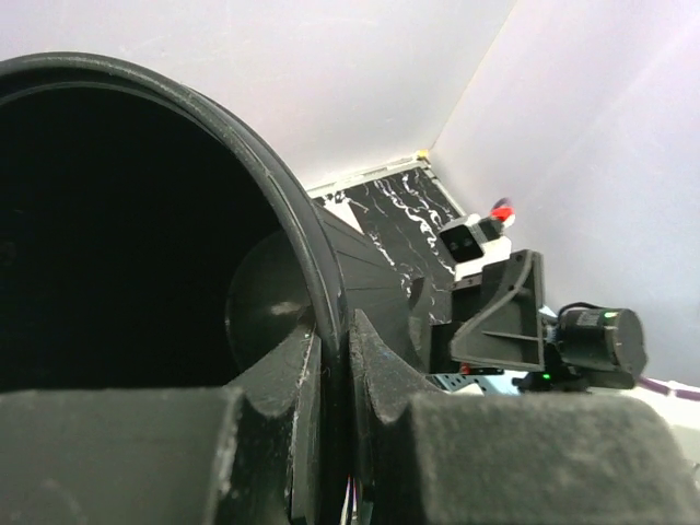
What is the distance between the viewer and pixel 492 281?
381mm

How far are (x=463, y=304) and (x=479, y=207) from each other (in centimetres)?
53.8

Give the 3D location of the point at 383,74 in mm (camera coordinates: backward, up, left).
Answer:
(-692, 309, -67)

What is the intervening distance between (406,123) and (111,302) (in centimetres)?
73.8

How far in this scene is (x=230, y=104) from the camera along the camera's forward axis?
573 millimetres

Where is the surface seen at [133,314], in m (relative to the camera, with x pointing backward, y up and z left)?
(-0.211, -0.024, 0.103)

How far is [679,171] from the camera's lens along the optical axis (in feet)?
1.961

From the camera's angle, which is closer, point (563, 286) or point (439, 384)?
point (439, 384)

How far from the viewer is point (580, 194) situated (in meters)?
0.721

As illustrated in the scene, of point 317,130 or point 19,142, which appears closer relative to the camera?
point 19,142

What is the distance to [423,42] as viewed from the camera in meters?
0.678

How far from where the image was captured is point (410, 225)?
82.7 centimetres

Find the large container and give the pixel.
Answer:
(376, 290)

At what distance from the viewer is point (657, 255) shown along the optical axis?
2.140 feet

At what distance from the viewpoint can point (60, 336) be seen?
0.192 meters

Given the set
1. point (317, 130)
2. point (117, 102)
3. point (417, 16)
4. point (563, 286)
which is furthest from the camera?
point (563, 286)

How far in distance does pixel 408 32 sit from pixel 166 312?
601mm

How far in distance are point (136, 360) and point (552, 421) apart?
21.5cm
